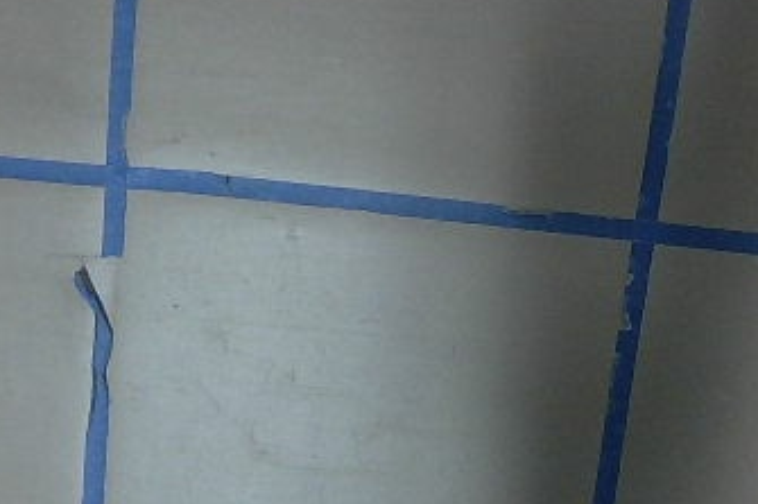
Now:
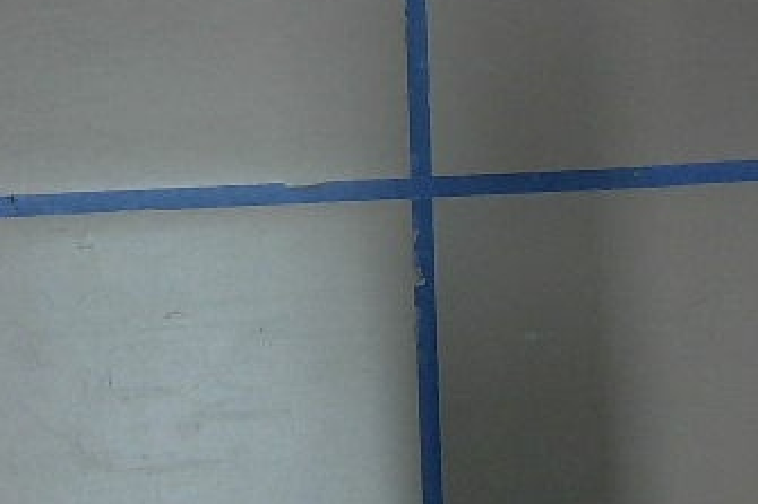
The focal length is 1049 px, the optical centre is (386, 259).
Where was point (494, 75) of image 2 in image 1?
[741, 128]
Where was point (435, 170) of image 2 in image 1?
[662, 216]
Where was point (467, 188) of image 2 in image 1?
[691, 240]
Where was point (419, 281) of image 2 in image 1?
[624, 326]
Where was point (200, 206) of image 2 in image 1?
[414, 216]
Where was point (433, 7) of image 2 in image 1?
[691, 49]
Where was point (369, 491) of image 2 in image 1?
out of view
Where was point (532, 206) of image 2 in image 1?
[755, 269]
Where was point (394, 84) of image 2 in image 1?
[636, 122]
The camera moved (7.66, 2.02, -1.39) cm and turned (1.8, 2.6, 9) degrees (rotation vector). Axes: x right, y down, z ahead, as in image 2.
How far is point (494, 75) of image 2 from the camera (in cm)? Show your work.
Match in image 1: (741, 128)
Lens distortion: small
With the camera's turn undone = (741, 128) rotated by (-1.8, -2.6, -9) degrees = (666, 114)
Parallax in x = 666 - 494 = 172 px
Pixels from centre = 666 - 386 = 280 px
Depth = (focal length · move right - pixels from centre · move ahead) / parallax = (1049 · 7.66 - 280 · (-1.39)) / 172 = (8035.34 - (-389.2)) / 172 = 8424.54 / 172 = 49.0 cm
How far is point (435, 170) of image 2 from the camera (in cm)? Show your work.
Match in image 1: (662, 216)
Lens distortion: small
With the camera's turn undone = (662, 216) rotated by (-1.8, -2.6, -9) degrees = (604, 211)
Parallax in x = 604 - 435 = 169 px
Pixels from centre = 604 - 386 = 218 px
Depth = (focal length · move right - pixels from centre · move ahead) / parallax = (1049 · 7.66 - 218 · (-1.39)) / 169 = (8035.34 - (-303.02)) / 169 = 8338.36 / 169 = 49.3 cm
